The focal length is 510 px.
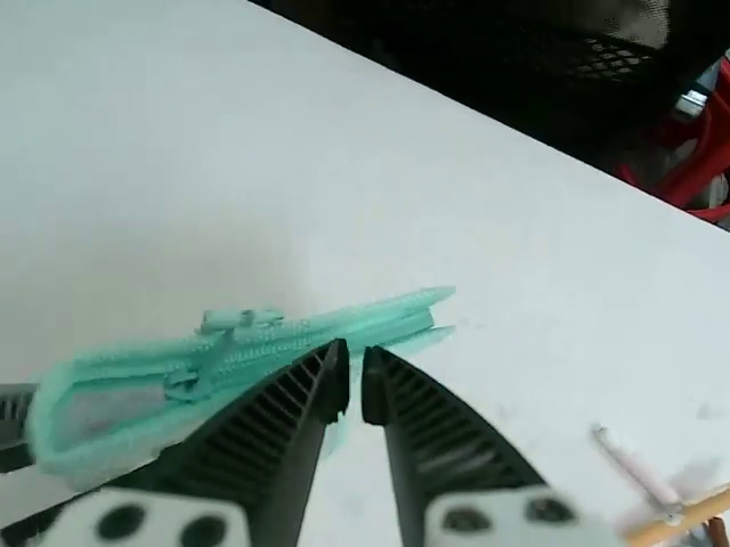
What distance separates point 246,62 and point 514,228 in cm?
27.1

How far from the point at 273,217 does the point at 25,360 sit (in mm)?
184

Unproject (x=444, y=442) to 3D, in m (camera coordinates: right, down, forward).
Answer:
(0.012, 0.032, 0.097)

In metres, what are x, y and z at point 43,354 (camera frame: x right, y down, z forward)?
(-0.210, 0.051, 0.325)

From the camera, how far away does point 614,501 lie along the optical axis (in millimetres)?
354

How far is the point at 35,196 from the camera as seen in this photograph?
0.36 meters

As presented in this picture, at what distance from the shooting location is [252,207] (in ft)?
1.28

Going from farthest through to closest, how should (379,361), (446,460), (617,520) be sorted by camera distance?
(617,520) → (379,361) → (446,460)

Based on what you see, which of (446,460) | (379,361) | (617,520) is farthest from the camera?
(617,520)

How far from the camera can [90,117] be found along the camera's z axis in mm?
397

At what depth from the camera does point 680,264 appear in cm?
44.5

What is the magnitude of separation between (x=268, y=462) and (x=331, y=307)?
0.917ft

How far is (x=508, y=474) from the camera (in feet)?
0.29

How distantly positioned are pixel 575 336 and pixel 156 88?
388 millimetres

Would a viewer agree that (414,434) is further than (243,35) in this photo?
No

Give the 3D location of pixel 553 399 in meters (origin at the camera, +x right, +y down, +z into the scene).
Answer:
(0.128, 0.091, 0.375)

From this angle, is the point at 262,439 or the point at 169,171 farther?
the point at 169,171

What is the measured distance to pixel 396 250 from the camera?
39.9cm

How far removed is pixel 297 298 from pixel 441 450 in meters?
0.28

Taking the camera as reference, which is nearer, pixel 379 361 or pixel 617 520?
pixel 379 361

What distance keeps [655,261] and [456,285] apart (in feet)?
0.60

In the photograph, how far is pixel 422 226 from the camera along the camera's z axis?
412mm

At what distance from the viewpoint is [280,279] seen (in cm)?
37.2
